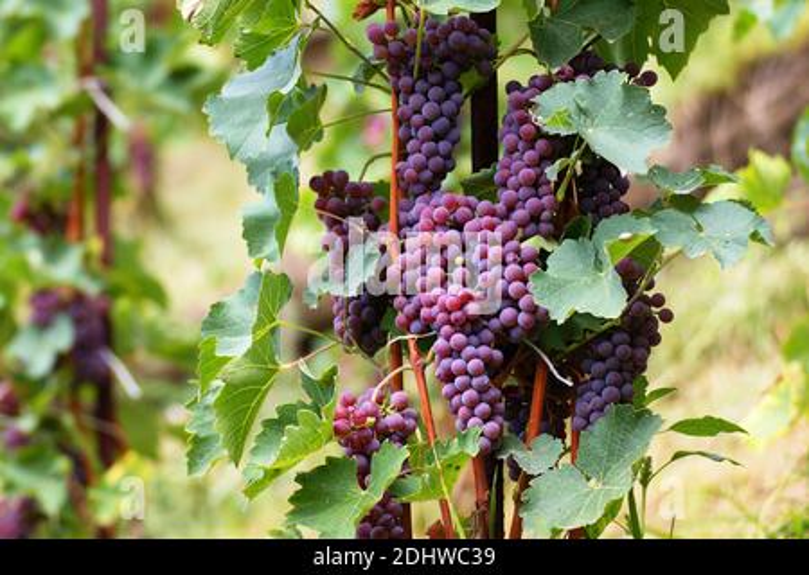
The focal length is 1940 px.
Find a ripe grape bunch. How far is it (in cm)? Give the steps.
Location: (340, 227)
Opposite edges: (338, 171), (365, 353)
Span in the image = √((365 − 338)² + (353 − 171)²) = 184 px
Actual span ≈ 12.8 cm
Distance = focal length × actual span / span in the image = 1940 × 12.8 / 184 = 135.0 cm
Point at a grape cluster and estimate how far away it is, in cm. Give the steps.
Location: (468, 299)
Opposite edges: (453, 194), (488, 451)
Span in the image = √((488 − 453)² + (451 − 194)²) = 259 px
Actual span ≈ 17.1 cm
Distance = focal length × actual span / span in the image = 1940 × 17.1 / 259 = 128.1 cm
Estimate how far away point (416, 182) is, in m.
1.328
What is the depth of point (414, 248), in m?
1.290
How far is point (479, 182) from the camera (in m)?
1.345
